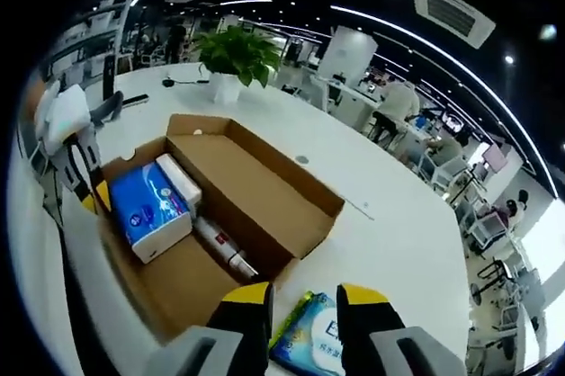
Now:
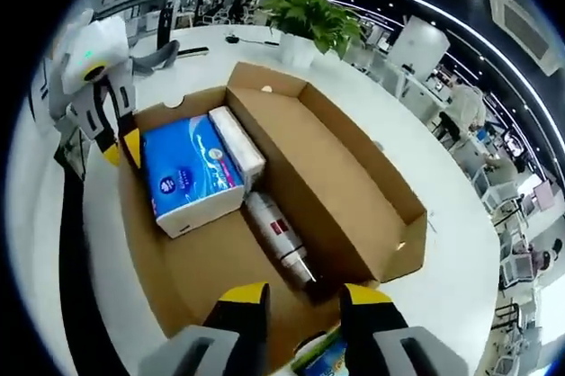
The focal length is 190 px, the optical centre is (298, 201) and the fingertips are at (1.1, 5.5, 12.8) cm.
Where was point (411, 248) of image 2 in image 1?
[326, 231]
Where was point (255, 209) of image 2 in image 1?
[202, 229]
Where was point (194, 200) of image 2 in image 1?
[156, 228]
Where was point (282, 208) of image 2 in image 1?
[221, 224]
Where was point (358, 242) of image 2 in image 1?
[277, 234]
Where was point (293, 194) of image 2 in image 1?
[226, 212]
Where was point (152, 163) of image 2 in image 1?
[121, 205]
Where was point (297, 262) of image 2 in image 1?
[241, 262]
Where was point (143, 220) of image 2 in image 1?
[121, 251]
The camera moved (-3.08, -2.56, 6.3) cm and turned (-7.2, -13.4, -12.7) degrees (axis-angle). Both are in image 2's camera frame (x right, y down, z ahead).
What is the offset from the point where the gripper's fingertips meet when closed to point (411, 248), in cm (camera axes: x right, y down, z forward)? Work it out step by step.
Same point in image 1: (326, 231)
Lens distortion: too large to triangulate
Depth ≈ 16.1 cm
Right of the camera ≈ 11.3 cm
Down from the camera ≈ 4.7 cm
Offset = (right, down, depth) - fingertips = (11.3, 4.7, 16.1) - (1.1, 5.5, 12.8) = (10.2, -0.8, 3.3) cm
Between the fingers? no
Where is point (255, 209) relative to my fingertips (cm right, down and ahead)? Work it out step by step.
Same point in image 1: (202, 229)
Lens distortion: small
With the camera's turn undone = (202, 229) rotated by (7.2, 13.4, 12.7) degrees = (252, 189)
Parallax in y = 189 - 209 = -20 px
Pixels from centre = 189 - 201 = -12 px
Depth = (focal length * move down - pixels from centre * move ahead) / parallax = (190 * (-2.56) - (-12) * 6.3) / (-20) = (-486.4 - (-75.6)) / (-20) = -410.8 / (-20) = 20.5 cm
Right of the camera = (x - centre x) * depth / focal length = (255 - 298) * 20.5 / 190 = -4.6 cm
Down from the camera = (y - centre y) * depth / focal length = (209 - 201) * 20.5 / 190 = 0.9 cm
Offset = (right, down, depth) - fingertips = (-4.6, 0.9, 20.5) - (1.1, 5.5, 12.8) = (-5.7, -4.6, 7.7) cm
Between the fingers? no
